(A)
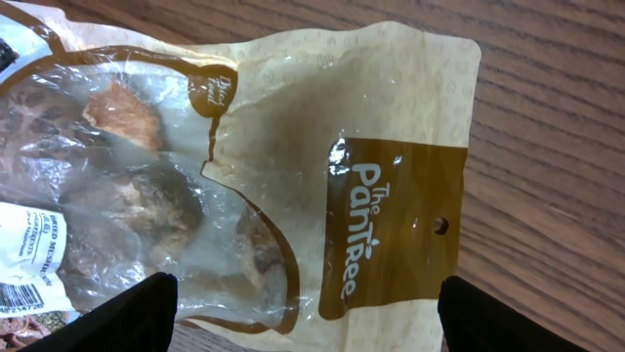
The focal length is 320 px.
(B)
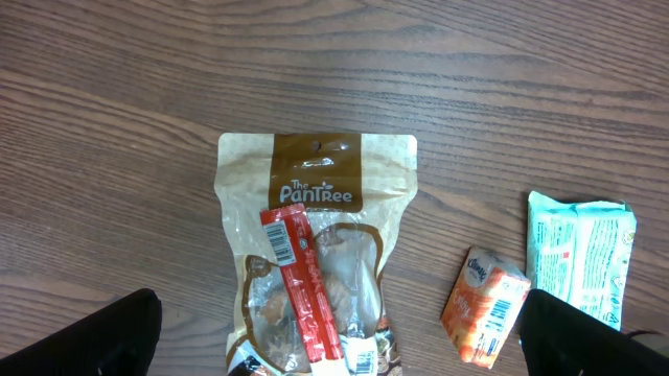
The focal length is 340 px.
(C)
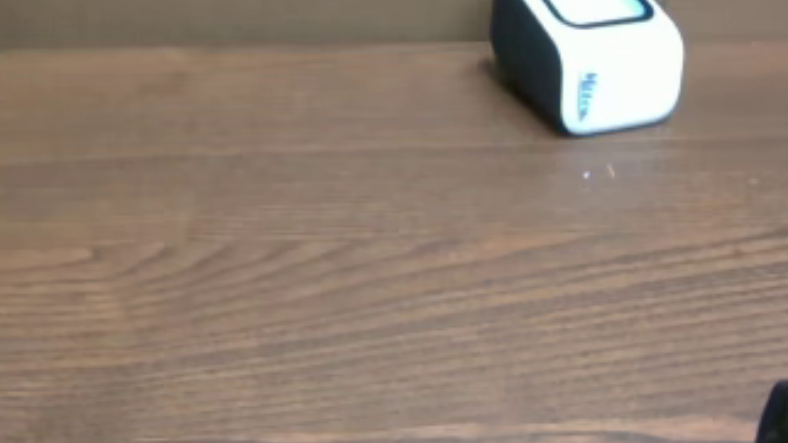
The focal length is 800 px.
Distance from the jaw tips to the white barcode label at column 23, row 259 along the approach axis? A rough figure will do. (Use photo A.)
~29 millimeters

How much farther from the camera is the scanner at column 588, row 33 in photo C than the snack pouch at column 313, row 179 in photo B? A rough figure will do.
226 millimeters

